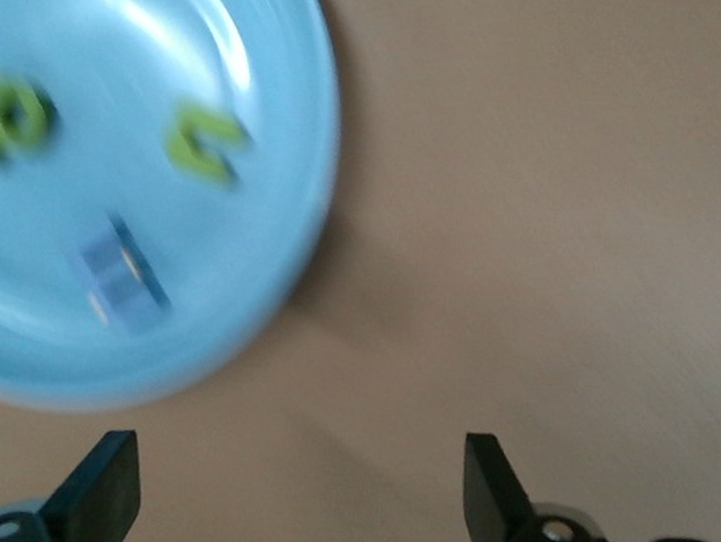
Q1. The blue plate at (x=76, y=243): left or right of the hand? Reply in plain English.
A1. From what I can see, left.

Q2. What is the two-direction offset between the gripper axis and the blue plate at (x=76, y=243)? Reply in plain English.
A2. Go 0.086 m to the left and 0.056 m up.

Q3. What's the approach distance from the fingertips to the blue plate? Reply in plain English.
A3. It's 0.065 m.

